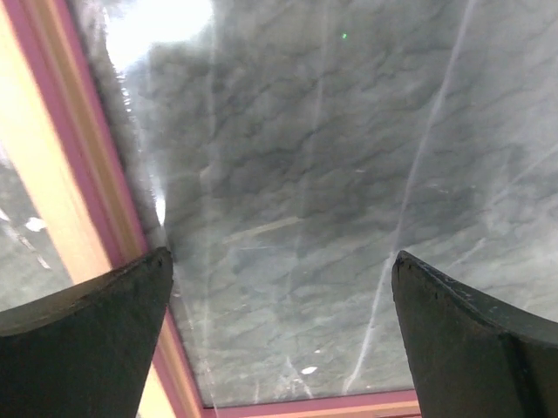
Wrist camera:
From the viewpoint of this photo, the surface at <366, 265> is one hundred fifty-nine millimetres away.
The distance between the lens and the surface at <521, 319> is seventy-nine millimetres.
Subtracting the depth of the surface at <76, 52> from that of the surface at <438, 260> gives forty-eight millimetres.
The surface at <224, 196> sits one hundred forty millimetres from the camera.
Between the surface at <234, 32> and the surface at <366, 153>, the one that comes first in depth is the surface at <234, 32>.
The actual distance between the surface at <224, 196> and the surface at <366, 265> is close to sixty-seven millimetres.
